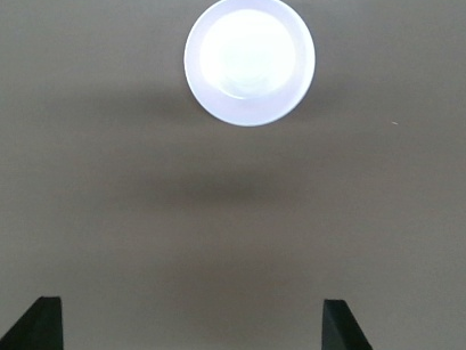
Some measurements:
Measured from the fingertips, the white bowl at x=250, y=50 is 0.317 meters away.
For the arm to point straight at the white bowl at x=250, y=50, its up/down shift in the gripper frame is 0.127 meters up.
